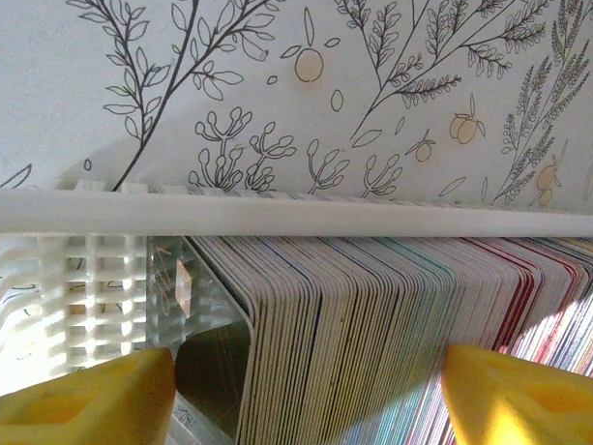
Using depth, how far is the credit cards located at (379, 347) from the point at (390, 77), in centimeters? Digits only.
8.3
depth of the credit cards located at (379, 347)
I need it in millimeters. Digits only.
79
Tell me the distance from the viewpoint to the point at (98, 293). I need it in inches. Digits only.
4.2
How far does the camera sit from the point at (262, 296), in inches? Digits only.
2.5
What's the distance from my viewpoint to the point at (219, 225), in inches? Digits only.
2.8
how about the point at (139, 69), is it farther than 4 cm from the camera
yes
